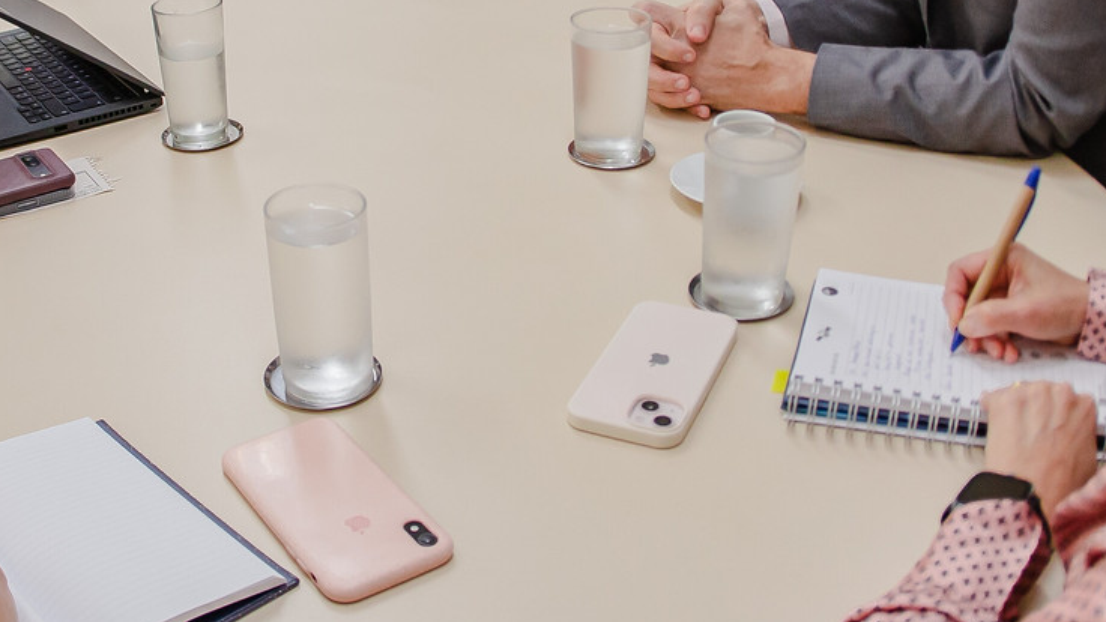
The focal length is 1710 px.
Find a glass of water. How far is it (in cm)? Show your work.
Position in the image: (322, 296)
Endpoints: (313, 187), (325, 410)
Apparent size = sqrt((325 - 313)^2 + (410 - 187)^2) = 223 px
Real size: about 14.0 cm
Depth = focal length * real size / apparent size = 1710 * 14.0 / 223 = 107.4 cm
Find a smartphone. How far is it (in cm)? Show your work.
Position in the image: (337, 510)
Endpoints: (245, 442), (423, 574)
Apparent size = sqrt((423 - 245)^2 + (574 - 442)^2) = 222 px
Real size: about 12.4 cm
Depth = focal length * real size / apparent size = 1710 * 12.4 / 222 = 95.5 cm
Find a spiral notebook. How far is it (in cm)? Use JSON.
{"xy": [921, 368], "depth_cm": 106.0}
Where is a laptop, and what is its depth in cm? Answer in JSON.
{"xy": [17, 72], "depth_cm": 168.2}
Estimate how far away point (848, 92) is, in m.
1.432
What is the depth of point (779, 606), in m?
0.887
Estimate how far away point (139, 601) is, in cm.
90.0
